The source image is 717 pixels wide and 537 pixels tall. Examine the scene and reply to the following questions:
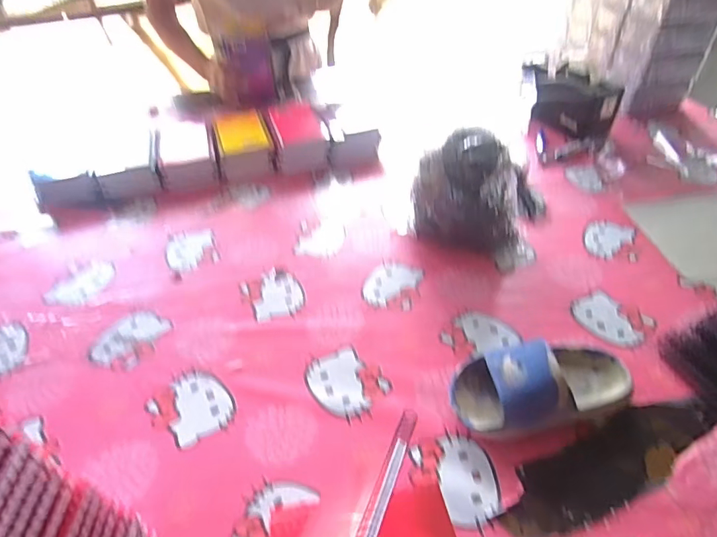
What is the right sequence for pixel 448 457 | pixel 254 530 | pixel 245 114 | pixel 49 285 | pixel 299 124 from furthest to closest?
pixel 245 114
pixel 299 124
pixel 49 285
pixel 448 457
pixel 254 530

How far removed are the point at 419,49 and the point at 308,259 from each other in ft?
4.25

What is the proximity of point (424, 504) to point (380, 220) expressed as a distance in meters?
0.43

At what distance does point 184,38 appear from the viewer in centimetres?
112.9

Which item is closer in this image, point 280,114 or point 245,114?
point 280,114

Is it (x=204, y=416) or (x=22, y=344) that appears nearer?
(x=204, y=416)

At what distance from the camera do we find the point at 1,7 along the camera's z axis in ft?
4.40

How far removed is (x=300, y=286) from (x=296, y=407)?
6.75 inches

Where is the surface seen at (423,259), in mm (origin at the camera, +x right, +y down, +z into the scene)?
(87, -12, 617)

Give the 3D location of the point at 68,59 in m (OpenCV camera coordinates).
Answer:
(-0.914, -0.659, 1.449)

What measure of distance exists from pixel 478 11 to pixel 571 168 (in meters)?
1.03

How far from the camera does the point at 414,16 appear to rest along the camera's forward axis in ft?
5.31

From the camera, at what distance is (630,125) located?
88.8cm

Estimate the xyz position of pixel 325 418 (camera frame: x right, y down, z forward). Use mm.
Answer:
(-32, 147, 452)

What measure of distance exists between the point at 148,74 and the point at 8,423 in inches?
55.14

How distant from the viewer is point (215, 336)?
53.3 centimetres

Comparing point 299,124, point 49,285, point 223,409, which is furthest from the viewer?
point 299,124

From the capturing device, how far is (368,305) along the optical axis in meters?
0.56

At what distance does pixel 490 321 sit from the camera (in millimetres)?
536

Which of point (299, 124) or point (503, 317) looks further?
point (299, 124)

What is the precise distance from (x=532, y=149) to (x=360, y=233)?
370 mm

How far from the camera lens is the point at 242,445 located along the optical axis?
0.44 meters

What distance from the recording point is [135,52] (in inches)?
59.03
